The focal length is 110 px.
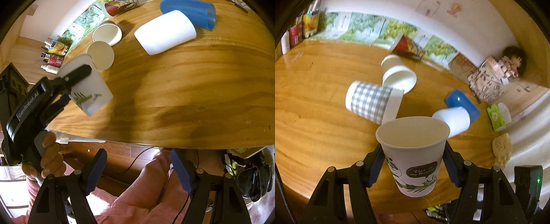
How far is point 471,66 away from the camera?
0.478 m

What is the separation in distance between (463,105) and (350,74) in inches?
11.76

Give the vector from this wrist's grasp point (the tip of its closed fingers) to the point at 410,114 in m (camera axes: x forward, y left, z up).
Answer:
(0.101, 0.004, 0.036)

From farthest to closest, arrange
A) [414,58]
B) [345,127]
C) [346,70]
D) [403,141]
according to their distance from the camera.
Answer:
[414,58], [346,70], [345,127], [403,141]

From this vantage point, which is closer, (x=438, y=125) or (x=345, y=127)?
(x=438, y=125)

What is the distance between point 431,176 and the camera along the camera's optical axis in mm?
86

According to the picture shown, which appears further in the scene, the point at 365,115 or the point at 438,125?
the point at 365,115

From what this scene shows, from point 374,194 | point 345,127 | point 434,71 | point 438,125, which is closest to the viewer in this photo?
point 438,125

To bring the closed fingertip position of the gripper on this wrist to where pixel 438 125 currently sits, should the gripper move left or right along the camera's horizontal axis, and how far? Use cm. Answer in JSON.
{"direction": "right", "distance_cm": 2.5}

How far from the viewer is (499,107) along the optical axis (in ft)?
1.393

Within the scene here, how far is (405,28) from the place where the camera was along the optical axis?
0.322 meters

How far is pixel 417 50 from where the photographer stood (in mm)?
301

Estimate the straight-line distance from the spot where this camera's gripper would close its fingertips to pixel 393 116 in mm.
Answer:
43

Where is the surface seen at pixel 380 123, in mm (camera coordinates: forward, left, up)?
(153, 49, -12)

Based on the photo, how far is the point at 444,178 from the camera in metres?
0.191

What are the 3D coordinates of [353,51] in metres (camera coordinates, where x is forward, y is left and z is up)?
(0.245, 0.183, 0.198)

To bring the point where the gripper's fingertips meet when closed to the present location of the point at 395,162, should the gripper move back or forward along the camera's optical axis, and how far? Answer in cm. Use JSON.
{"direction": "back", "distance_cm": 5.4}

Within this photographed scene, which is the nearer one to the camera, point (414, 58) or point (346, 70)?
point (346, 70)

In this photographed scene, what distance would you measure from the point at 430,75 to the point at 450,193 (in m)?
0.363

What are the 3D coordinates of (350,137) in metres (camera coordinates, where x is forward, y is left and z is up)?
(0.152, 0.103, -0.037)

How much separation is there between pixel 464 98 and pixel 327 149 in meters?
0.330

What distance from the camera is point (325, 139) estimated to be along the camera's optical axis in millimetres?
127

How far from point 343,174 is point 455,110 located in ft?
0.766

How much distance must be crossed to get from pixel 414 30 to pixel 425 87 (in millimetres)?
269

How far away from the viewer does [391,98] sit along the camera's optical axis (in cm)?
14.3

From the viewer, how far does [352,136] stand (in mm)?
154
